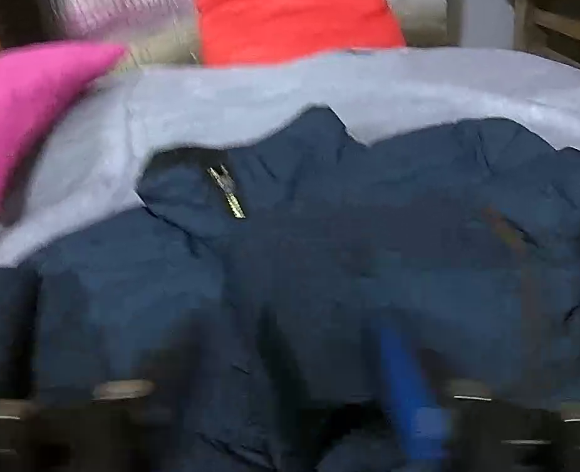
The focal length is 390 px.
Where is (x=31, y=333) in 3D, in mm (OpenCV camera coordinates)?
(-181, 70, 220)

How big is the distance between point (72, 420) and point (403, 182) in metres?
0.247

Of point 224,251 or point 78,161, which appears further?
point 78,161

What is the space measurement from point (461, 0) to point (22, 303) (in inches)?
42.84

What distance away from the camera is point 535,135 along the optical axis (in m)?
0.264

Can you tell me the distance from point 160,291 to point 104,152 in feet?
0.969

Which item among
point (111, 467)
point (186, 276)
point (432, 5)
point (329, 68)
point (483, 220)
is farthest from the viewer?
point (432, 5)

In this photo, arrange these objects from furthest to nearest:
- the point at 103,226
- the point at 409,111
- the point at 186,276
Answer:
the point at 409,111 > the point at 103,226 > the point at 186,276

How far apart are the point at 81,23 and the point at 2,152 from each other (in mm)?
601

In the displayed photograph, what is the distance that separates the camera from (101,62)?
0.494 m

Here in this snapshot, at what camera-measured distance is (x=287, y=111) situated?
461 mm

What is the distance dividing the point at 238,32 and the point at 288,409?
686 mm

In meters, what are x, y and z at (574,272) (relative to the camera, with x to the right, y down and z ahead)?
(0.157, 0.022, 0.169)

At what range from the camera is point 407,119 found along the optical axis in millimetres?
384

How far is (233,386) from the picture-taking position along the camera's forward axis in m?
0.188

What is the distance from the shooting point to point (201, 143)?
44.3 cm

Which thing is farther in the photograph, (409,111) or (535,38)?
(535,38)

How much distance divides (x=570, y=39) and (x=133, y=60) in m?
1.133

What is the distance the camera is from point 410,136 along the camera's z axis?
29.1cm

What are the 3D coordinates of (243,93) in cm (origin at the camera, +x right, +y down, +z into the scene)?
(-6.6, -20.0, 51.4)

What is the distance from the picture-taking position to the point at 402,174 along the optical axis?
0.873ft

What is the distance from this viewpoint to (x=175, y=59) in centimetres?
85.2

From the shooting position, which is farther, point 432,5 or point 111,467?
point 432,5
